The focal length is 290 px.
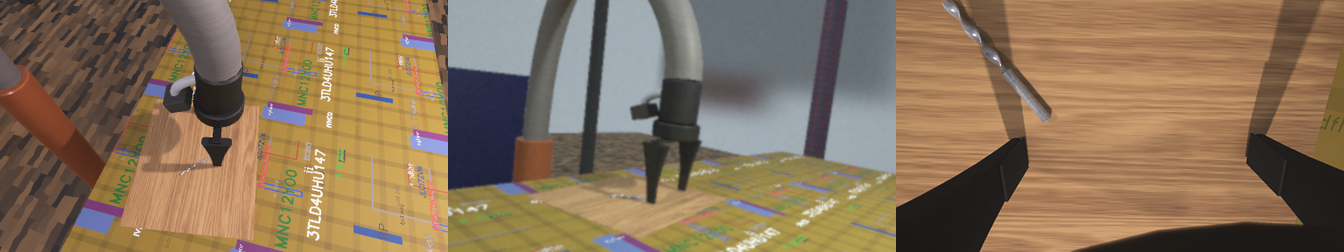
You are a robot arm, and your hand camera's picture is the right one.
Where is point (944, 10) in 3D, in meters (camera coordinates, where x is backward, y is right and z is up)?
(-0.114, -0.070, 0.046)

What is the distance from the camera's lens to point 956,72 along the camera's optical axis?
0.12 m

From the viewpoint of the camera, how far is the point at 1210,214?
146 millimetres

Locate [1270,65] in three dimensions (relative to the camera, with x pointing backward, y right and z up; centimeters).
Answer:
(-12.4, 6.5, 2.6)

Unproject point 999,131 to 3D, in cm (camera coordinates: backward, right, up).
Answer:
(-13.0, -5.4, -0.3)

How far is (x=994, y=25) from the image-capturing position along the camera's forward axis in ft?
0.38

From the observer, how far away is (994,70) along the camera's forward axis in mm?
122

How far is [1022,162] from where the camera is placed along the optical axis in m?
0.13

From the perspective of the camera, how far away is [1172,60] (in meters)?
0.12

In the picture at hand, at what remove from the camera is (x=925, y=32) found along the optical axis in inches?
4.58

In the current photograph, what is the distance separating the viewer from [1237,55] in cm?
12.2

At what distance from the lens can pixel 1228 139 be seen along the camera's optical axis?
134mm
